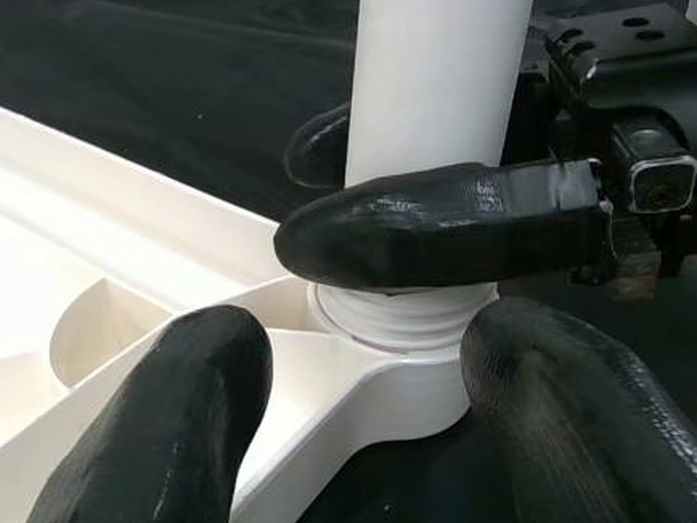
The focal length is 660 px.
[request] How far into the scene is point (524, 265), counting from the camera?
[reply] about 14 cm
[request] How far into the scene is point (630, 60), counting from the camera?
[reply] about 14 cm
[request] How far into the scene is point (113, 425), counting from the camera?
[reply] about 6 cm
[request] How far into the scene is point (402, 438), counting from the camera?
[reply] about 19 cm
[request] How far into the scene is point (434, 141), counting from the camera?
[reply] about 15 cm
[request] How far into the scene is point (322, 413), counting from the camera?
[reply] about 16 cm
